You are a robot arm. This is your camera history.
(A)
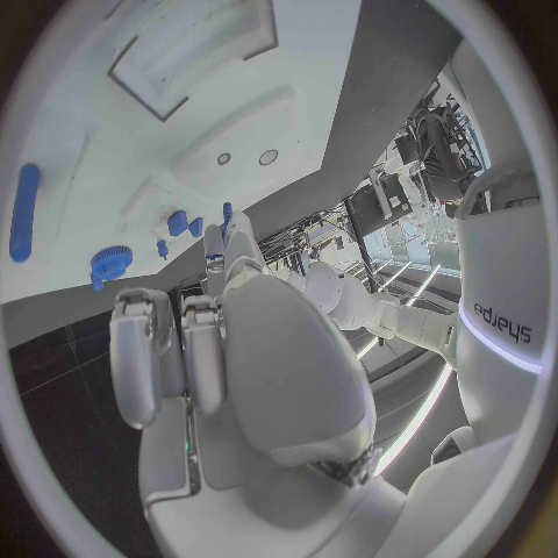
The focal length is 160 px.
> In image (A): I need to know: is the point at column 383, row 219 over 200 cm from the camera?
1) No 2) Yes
1) No
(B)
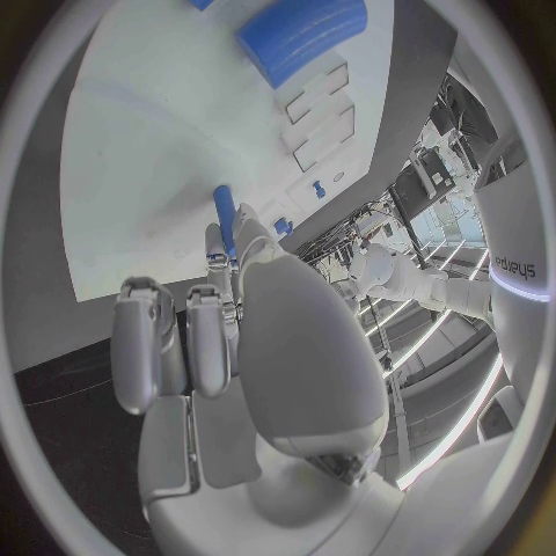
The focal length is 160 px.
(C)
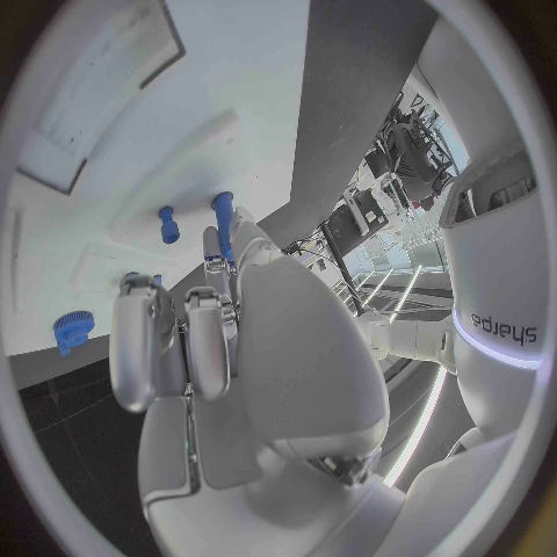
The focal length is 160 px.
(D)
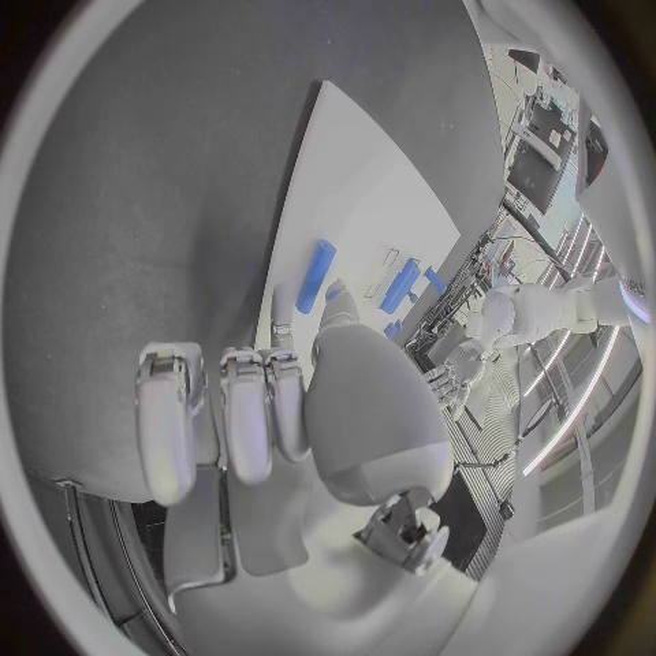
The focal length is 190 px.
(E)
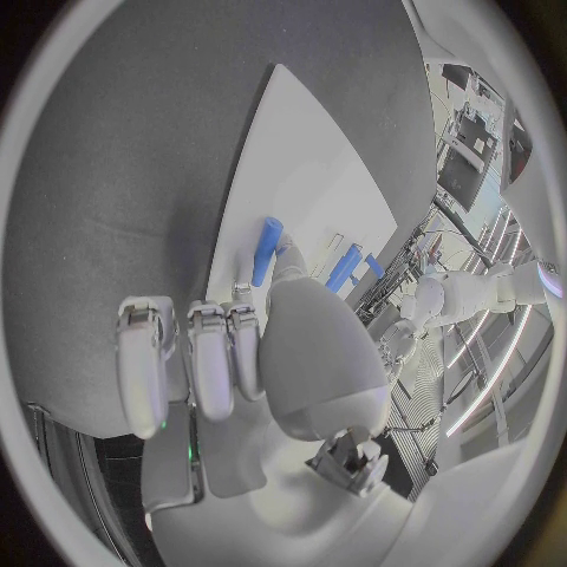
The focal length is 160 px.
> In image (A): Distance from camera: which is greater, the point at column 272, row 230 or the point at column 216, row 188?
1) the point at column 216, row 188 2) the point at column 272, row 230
2) the point at column 272, row 230
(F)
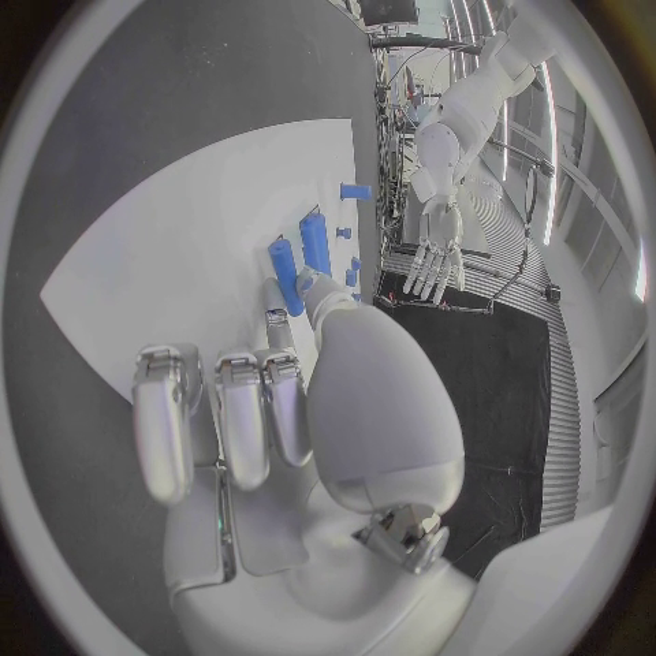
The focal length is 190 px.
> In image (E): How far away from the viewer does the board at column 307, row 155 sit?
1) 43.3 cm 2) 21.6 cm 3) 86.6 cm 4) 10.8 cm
4) 10.8 cm
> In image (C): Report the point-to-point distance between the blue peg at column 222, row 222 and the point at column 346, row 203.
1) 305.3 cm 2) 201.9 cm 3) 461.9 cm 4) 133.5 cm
4) 133.5 cm
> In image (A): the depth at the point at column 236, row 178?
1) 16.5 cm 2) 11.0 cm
1) 16.5 cm
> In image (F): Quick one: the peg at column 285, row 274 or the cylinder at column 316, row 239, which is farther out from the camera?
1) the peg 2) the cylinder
2) the cylinder
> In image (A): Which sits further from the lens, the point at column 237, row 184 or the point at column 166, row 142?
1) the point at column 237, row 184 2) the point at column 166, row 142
1) the point at column 237, row 184
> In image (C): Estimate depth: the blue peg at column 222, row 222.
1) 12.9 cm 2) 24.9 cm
1) 12.9 cm
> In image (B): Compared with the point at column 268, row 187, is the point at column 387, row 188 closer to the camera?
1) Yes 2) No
2) No
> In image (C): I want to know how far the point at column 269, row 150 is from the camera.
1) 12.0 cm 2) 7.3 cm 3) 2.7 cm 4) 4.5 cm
1) 12.0 cm
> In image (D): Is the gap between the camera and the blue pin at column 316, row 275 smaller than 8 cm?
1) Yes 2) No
2) No
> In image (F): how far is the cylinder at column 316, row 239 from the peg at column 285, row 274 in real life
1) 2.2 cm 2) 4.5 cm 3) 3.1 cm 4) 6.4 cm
2) 4.5 cm
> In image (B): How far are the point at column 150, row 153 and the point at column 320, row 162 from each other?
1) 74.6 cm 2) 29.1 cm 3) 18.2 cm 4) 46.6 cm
3) 18.2 cm
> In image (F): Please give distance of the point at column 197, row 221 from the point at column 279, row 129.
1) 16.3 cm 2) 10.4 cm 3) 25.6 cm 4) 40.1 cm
2) 10.4 cm
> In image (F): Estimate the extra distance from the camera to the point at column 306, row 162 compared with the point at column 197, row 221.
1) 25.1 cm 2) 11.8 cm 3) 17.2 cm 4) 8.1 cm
4) 8.1 cm
